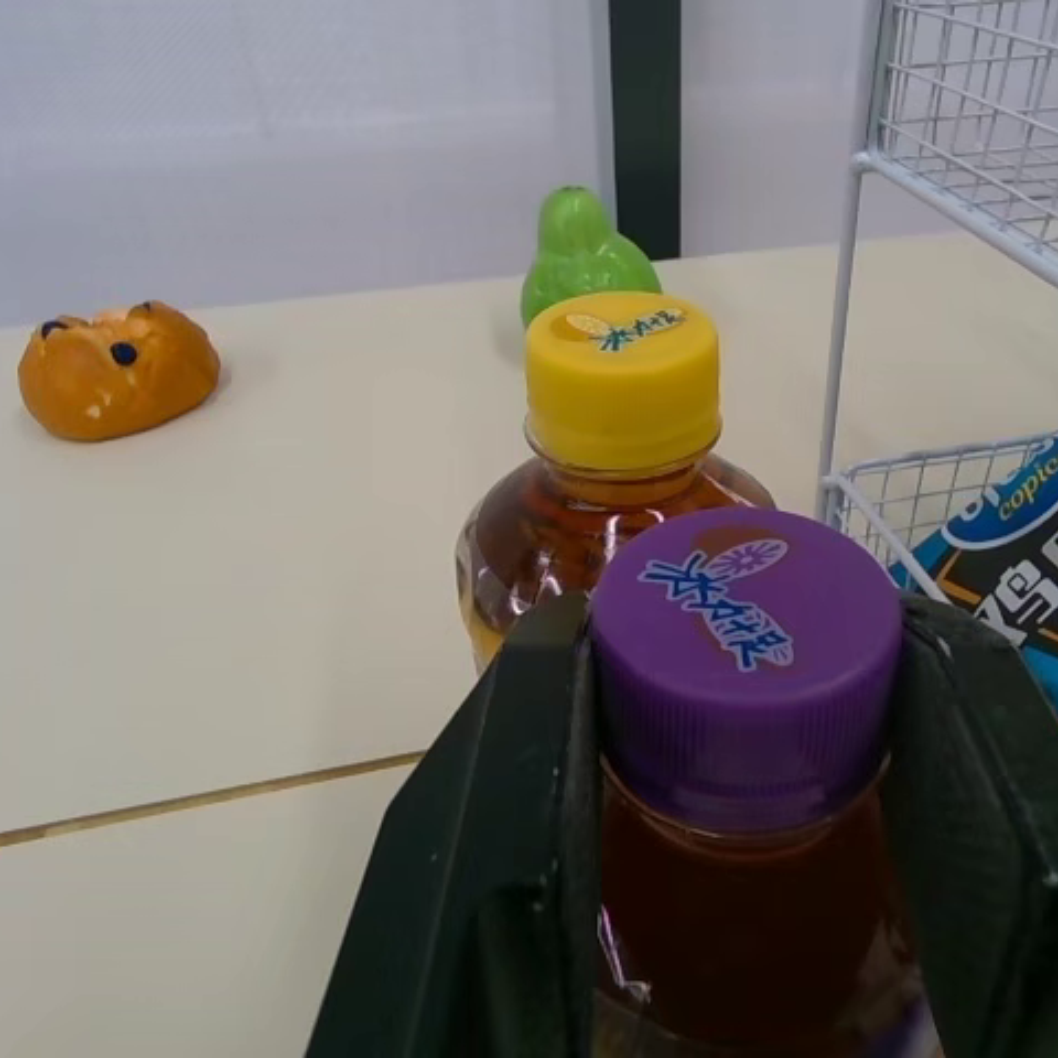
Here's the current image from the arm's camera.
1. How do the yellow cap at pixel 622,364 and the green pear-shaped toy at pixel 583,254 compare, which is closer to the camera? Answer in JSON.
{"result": "yellow cap"}
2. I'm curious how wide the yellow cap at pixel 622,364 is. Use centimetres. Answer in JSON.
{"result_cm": 2.8}
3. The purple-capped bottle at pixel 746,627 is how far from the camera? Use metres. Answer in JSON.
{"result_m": 0.081}
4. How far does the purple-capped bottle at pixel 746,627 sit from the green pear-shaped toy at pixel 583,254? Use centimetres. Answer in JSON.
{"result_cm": 38.8}
